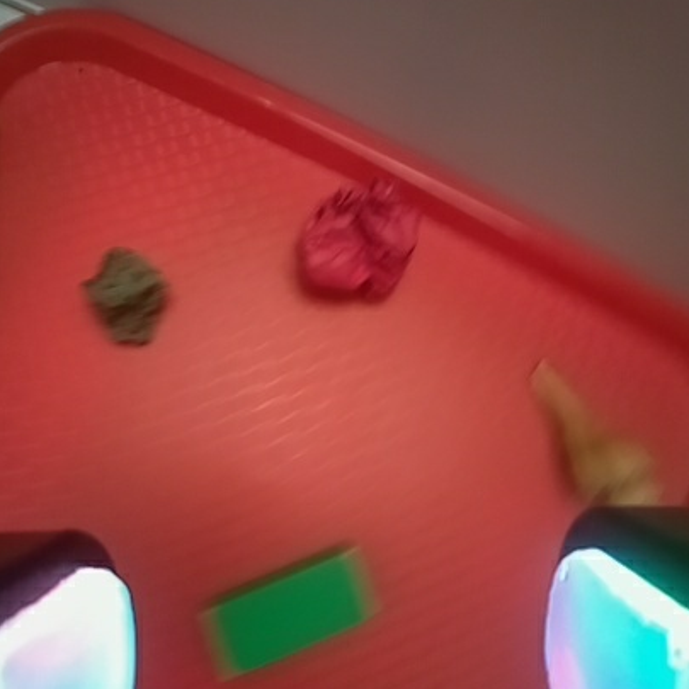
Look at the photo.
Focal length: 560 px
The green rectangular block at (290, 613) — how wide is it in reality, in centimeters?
The estimated width of the green rectangular block at (290, 613) is 3.7 centimeters.
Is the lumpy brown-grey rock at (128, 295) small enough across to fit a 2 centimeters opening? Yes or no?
No
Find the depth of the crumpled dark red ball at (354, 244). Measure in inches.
Looking through the camera, the crumpled dark red ball at (354, 244) is about 10.6 inches away.
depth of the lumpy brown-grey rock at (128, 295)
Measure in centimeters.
The lumpy brown-grey rock at (128, 295) is at a depth of 25.1 centimeters.
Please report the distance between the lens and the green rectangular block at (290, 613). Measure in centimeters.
The estimated depth of the green rectangular block at (290, 613) from the camera is 24.3 centimeters.
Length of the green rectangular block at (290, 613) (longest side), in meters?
Based on the photo, the length of the green rectangular block at (290, 613) is estimated at 0.077 meters.
